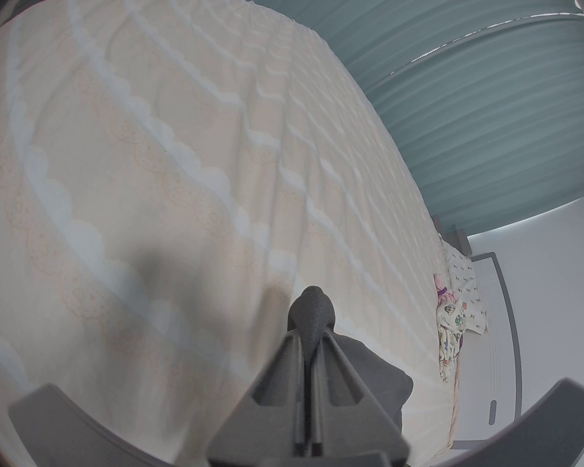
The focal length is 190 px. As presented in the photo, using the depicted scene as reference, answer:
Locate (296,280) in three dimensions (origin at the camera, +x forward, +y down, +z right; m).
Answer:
(0.142, 0.037, 0.003)

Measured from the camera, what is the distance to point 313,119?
9.85 inches

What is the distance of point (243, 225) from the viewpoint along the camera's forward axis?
0.402ft

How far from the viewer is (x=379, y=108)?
1125 mm

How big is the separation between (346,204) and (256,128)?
0.474 ft

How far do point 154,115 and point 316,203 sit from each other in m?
0.158

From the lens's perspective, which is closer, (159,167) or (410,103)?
(159,167)

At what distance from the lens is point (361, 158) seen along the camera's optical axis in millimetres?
346

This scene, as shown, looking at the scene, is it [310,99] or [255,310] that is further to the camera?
[310,99]

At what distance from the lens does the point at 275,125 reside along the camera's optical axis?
0.583 ft

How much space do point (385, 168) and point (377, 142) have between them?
0.402 ft

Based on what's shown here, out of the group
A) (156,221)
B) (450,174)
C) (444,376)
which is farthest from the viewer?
(450,174)

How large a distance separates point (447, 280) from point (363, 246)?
3.732 ft

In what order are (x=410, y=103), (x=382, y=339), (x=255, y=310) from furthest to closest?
1. (x=410, y=103)
2. (x=382, y=339)
3. (x=255, y=310)

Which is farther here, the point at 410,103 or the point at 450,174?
the point at 450,174

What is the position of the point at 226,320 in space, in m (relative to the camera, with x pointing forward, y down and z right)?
(0.096, 0.049, -0.037)

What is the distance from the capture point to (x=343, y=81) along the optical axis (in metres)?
0.543

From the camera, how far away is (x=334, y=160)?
0.834 ft

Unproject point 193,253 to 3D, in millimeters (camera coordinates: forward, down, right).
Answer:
(96, 11, -54)

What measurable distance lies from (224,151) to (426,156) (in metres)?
1.632

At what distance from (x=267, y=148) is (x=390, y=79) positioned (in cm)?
143.4

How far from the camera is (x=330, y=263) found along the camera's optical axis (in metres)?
0.179

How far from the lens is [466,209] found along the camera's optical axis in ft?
4.235
